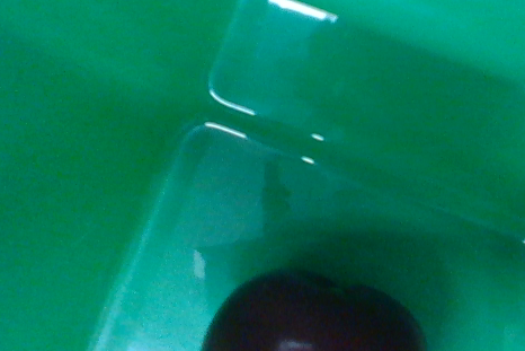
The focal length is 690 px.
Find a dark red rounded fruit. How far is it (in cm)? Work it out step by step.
Position in the image: (293, 339)
Endpoints: (206, 337), (423, 337)
Size in pixels = 423 − 206 = 217 px
Actual size ≈ 5.0 cm
Distance from the camera = focal length × actual size / size in pixels = 690 × 5.0 / 217 = 15.9 cm
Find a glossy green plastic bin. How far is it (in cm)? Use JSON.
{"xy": [248, 68], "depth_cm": 18.8}
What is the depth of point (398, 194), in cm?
18.8
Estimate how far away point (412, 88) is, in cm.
18.7
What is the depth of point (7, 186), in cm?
13.4
